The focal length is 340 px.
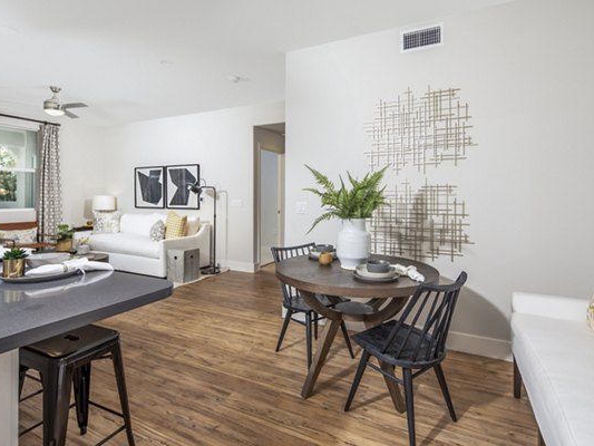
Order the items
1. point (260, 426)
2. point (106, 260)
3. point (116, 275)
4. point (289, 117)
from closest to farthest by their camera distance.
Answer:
point (116, 275)
point (260, 426)
point (289, 117)
point (106, 260)

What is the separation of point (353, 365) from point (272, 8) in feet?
8.81

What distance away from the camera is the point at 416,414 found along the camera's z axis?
1899 millimetres

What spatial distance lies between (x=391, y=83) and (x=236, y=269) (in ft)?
12.5

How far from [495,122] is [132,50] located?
3.29 metres

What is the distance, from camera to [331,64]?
3.11m

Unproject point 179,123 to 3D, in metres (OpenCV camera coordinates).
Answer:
(-2.08, -1.77, 6.03)

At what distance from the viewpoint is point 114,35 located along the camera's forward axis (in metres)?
2.99

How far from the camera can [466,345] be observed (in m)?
2.69

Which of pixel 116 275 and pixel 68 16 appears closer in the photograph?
pixel 116 275

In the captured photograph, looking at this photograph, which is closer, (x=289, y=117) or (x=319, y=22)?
(x=319, y=22)

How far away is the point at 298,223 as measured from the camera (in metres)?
3.33

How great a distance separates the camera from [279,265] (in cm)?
227

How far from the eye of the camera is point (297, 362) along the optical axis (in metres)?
2.46

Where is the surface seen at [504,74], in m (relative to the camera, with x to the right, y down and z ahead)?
(1.49, -1.07, 2.52)

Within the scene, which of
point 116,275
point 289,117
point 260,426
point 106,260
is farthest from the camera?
point 106,260

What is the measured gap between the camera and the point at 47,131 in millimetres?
5928

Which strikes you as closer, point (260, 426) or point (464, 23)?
point (260, 426)

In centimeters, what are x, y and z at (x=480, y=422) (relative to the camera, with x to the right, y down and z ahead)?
(97, 105, 183)

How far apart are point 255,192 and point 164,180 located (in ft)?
6.19

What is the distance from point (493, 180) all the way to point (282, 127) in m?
3.67

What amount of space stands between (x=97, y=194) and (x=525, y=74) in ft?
23.7

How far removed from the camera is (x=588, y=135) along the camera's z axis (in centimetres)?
233
